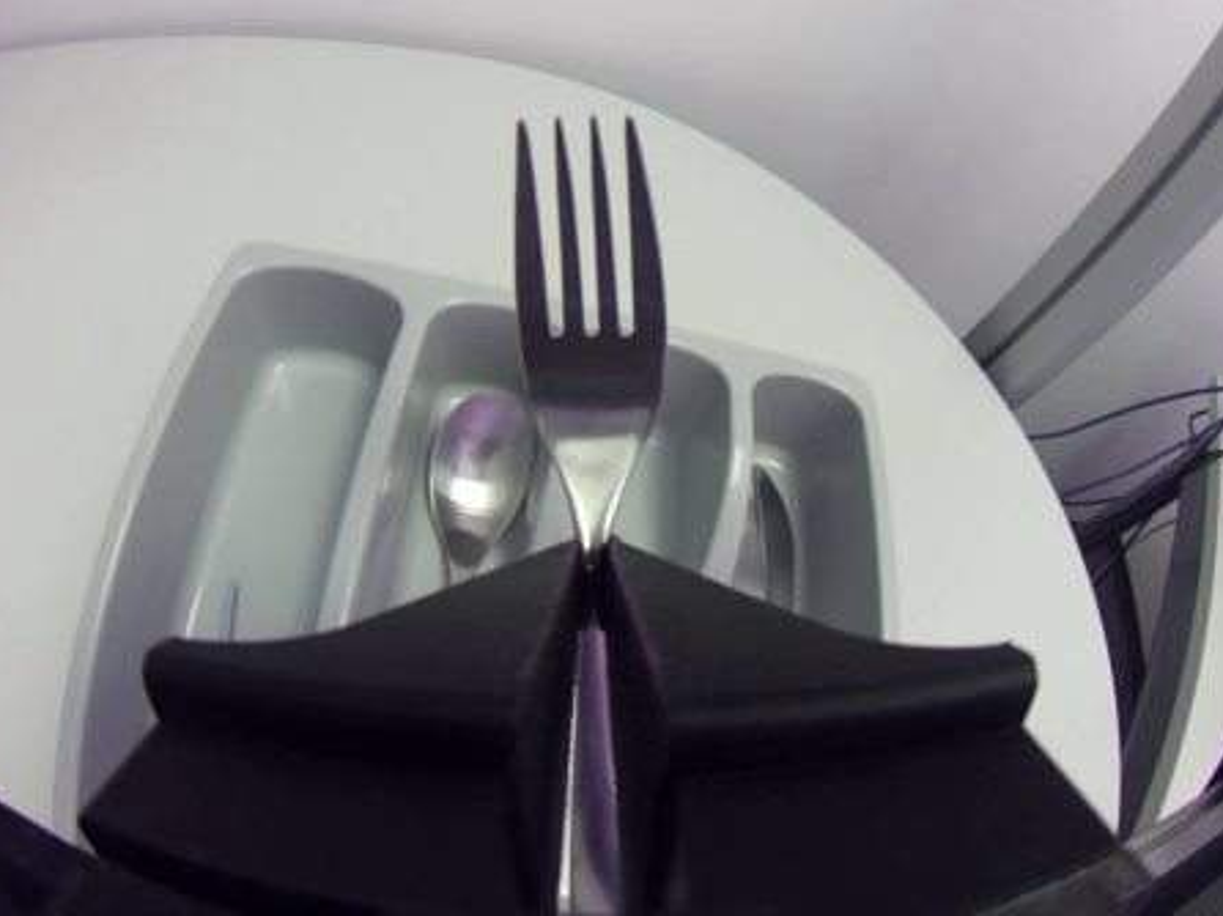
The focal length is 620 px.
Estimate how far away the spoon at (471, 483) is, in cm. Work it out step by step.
Real size ≈ 4.0 cm
Opposite edges: (427, 475), (524, 494)
Size in the image = √((524 - 427)² + (494 - 475)²) = 99 px
Distance = focal length · real size / size in the image = 620 · 4.0 / 99 = 25.1 cm
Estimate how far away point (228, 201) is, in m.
0.311
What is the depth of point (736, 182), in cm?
43.0
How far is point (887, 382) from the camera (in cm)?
35.5
